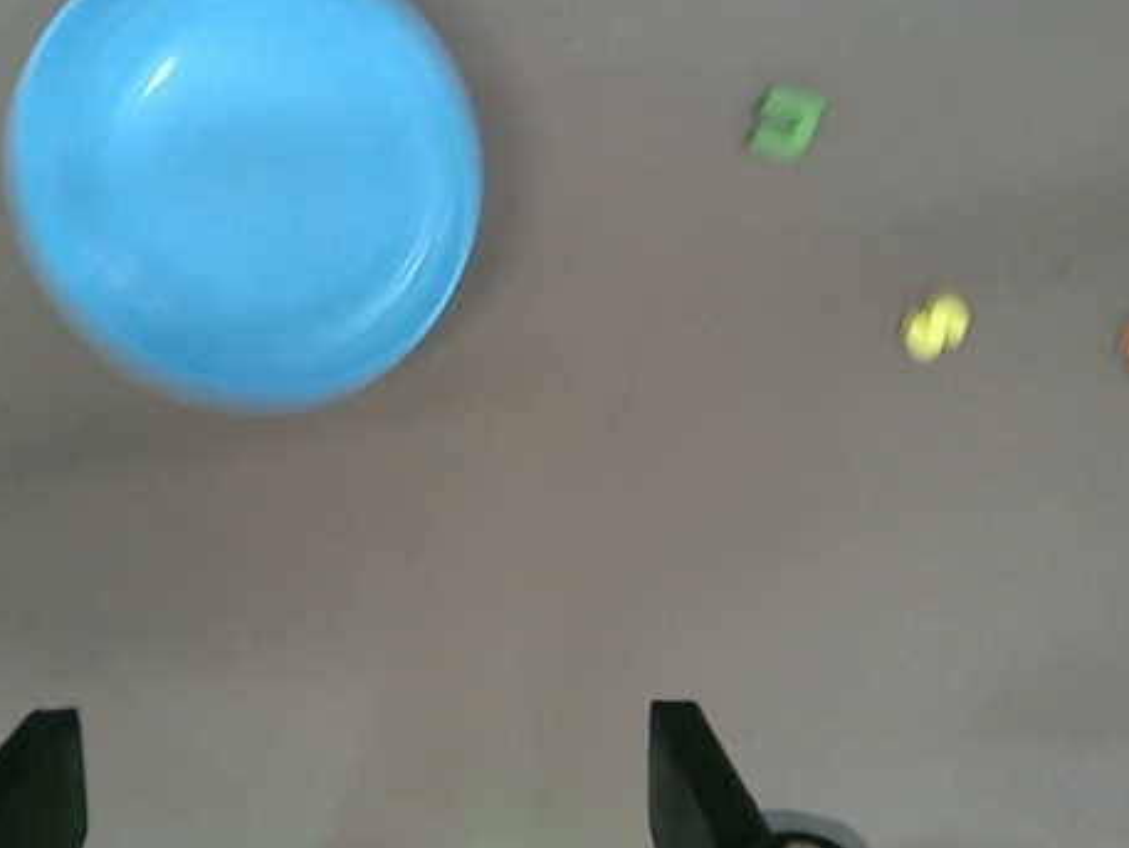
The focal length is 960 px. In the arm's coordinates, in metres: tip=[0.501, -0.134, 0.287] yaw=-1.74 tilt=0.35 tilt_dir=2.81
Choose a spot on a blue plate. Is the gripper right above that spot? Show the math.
Blue plate: at (245, 149)
Where the gripper would land: (442, 241)
Error right in the image ≈ -0.085 m
Error up in the image ≈ 0.039 m
Image right, in the arm's axes = (cos(yaw), sin(yaw)) = (cos(-1.74), sin(-1.74)) = (-0.168, -0.986)
Image up, in the arm's axes = (-sin(yaw), cos(yaw)) = (0.986, -0.168)
Move = error right * image right + error up * image up = -0.085 * (-0.168, -0.986) + 0.039 * (0.986, -0.168) = (0.053, 0.077) m
Goal = tip + move = (0.501, -0.134) + (0.053, 0.077) = (0.554, -0.057) m
Length of the move = sqrt(0.053^2 + 0.077^2) = 0.093 m
Lined up (within 0.02 m)? 0.093 >= 0.02, so no
